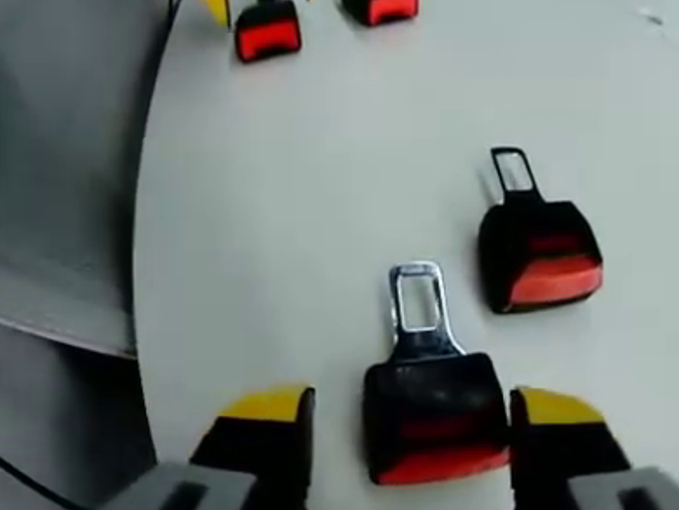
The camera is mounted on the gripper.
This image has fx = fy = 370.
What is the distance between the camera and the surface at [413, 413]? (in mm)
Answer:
About 112 millimeters.
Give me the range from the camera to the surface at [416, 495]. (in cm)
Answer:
It's roughly 12.1 centimeters from the lens.
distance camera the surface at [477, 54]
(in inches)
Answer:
Estimated at 9.3 inches.
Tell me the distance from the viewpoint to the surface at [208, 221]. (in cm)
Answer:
Around 18.8 centimeters.
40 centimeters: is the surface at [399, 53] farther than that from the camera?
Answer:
No
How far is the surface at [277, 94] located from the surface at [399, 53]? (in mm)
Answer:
About 96 millimeters apart.
